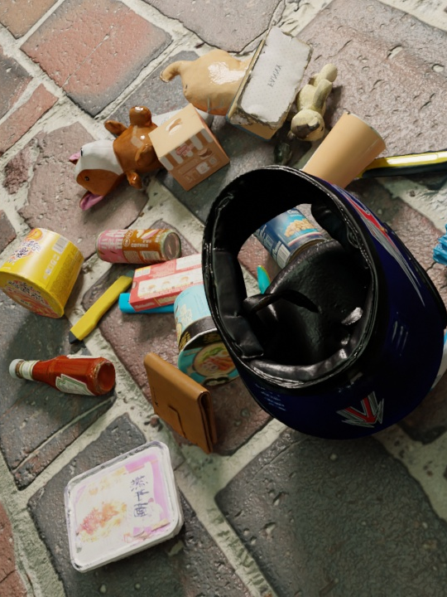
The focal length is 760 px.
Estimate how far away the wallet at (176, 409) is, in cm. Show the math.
Edges: (147, 354), (212, 451)
Physical size across the line of sight ~ 16.3 cm
Size in the image = sqrt((212 - 147)**2 + (451 - 354)**2) = 117 px
Distance from the camera = focal length * physical size / size in the image = 760 * 16.3 / 117 = 105.9 cm
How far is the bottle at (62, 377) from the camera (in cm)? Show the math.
Edges: (8, 368), (115, 378)
Physical size across the line of sight ~ 17.4 cm
Size in the image = sqrt((115 - 8)**2 + (378 - 368)**2) = 107 px
Distance from the camera = focal length * physical size / size in the image = 760 * 17.4 / 107 = 123.6 cm
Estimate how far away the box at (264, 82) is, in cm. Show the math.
Edges: (293, 37), (250, 132)
Physical size across the line of sight ~ 16.8 cm
Size in the image = sqrt((293 - 250)**2 + (132 - 37)**2) = 104 px
Distance from the camera = focal length * physical size / size in the image = 760 * 16.8 / 104 = 122.8 cm
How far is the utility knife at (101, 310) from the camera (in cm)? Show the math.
Edges: (133, 273), (69, 342)
Physical size across the line of sight ~ 15.8 cm
Size in the image = sqrt((133 - 69)**2 + (342 - 273)**2) = 94 px
Distance from the camera = focal length * physical size / size in the image = 760 * 15.8 / 94 = 127.7 cm
